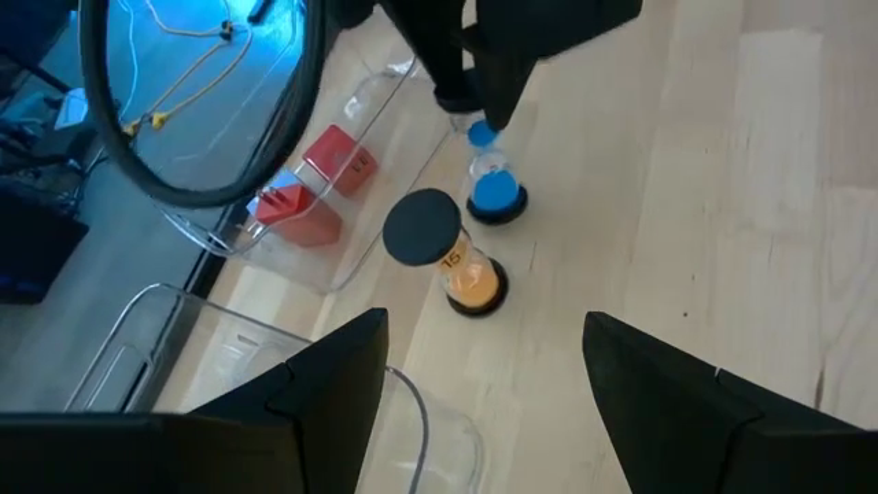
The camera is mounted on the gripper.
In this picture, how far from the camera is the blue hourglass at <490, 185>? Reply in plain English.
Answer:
Approximately 12.9 inches.
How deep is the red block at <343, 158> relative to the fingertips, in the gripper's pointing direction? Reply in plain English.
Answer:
Around 12.4 inches forward.
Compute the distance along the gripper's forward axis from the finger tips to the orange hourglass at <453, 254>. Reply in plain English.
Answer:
Looks like 5.4 inches.
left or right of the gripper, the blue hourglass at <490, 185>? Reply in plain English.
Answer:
The answer is right.
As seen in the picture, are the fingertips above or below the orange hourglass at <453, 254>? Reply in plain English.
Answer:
The fingertips appear below the orange hourglass at <453, 254> in the picture.
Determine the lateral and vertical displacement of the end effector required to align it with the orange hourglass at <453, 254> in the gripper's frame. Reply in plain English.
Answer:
Aligning the claw with the orange hourglass at <453, 254> in the tool frame takes 0.2 inches to the left and 1.2 inches down.
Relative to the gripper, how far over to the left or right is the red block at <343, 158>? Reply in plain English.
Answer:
4.0 inches to the left to line up with the red block at <343, 158>.
